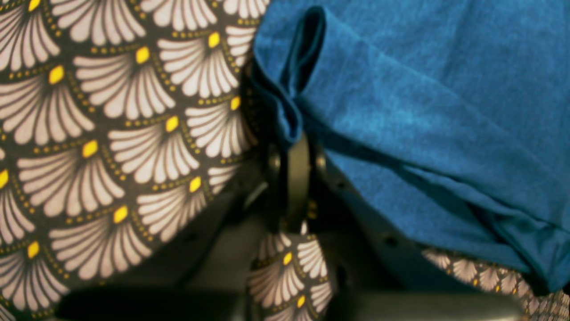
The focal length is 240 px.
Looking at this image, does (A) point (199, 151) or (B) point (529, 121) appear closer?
(A) point (199, 151)

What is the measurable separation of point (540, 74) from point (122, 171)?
12.85 inches

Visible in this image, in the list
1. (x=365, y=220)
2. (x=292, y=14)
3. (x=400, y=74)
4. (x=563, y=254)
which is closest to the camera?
(x=365, y=220)

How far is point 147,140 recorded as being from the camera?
0.316ft

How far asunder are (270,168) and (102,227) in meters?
0.069

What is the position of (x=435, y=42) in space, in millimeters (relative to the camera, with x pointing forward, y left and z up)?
(154, -94, 77)

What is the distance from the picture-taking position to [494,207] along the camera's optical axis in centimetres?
18.4

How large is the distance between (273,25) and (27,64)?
9.3cm

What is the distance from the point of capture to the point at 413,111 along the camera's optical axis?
14.9 centimetres

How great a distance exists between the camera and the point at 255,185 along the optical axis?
0.086m

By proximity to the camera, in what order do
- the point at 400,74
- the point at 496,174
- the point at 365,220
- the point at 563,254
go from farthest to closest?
the point at 563,254 → the point at 496,174 → the point at 400,74 → the point at 365,220

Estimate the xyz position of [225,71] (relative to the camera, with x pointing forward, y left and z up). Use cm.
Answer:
(10.6, 2.8, 4.0)

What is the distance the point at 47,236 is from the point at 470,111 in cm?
24.0

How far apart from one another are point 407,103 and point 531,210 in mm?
172

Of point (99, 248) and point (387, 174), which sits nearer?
point (99, 248)

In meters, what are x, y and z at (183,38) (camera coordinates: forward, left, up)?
(0.099, 0.044, 0.051)

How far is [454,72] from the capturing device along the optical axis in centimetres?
16.4

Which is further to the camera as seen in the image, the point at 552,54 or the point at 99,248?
the point at 552,54

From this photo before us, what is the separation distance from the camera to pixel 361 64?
5.05 inches

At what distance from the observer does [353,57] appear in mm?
124

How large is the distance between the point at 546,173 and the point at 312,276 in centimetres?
24.8

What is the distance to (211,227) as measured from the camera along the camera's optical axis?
0.067 m

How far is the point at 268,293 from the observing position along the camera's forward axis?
0.124 meters
